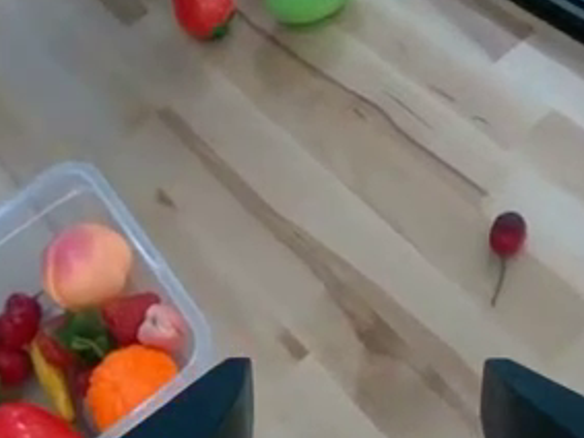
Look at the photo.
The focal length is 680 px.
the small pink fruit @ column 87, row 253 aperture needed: 4.9 centimetres
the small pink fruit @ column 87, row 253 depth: 39.1 centimetres
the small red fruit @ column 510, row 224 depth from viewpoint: 37.9 centimetres
